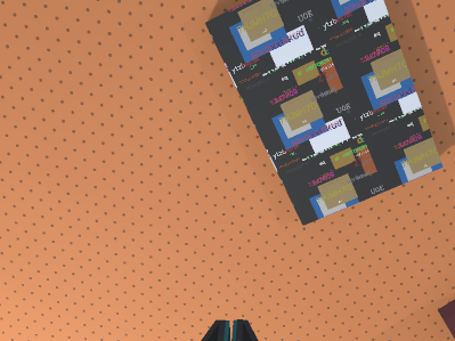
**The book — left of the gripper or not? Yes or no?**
no

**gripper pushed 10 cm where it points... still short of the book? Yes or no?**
yes

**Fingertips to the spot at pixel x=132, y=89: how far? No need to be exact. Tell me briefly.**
Looks like 29 cm.

